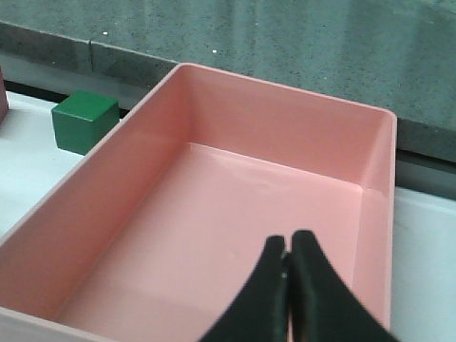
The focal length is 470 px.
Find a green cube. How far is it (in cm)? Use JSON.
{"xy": [85, 116], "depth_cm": 49.5}
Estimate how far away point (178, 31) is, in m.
0.592
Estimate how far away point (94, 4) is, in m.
0.617
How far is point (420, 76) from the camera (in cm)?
60.6
